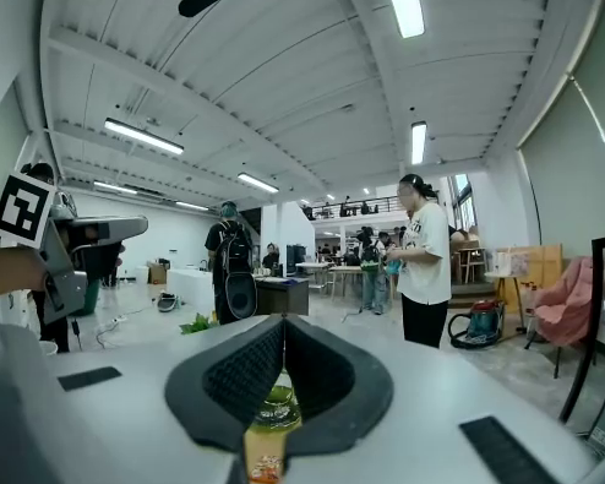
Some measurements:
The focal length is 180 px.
[request] Let me know the depth of point (267,123). Use meters. Just the number.
[reply] 2.23
[request] Pick the nearer of point (419,244) and point (245,288).
[reply] point (419,244)
[request] Out of point (360,283) and point (183,313), which one is the farther away?
[reply] point (360,283)
[request] In three-dimensional space, how far apart are point (245,288) and point (183,313)? Use meters. Just the number.
[reply] 1.76
